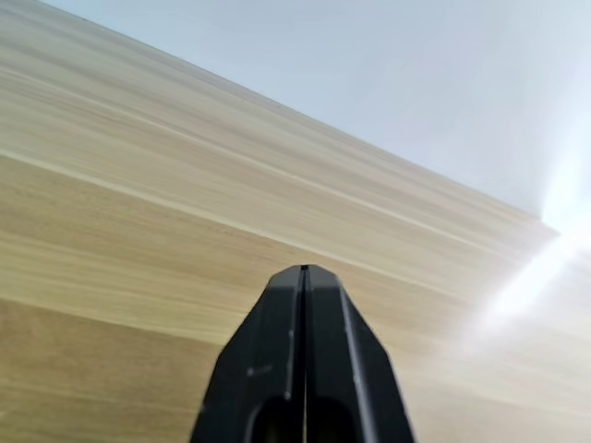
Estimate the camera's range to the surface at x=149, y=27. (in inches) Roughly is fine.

17 inches

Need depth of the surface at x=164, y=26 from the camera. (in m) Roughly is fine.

0.43 metres

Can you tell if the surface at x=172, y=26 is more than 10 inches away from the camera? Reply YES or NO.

YES

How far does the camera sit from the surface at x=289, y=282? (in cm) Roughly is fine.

8 centimetres

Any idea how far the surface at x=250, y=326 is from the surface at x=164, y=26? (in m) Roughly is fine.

0.55 metres

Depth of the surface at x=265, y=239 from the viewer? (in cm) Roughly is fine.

19 centimetres

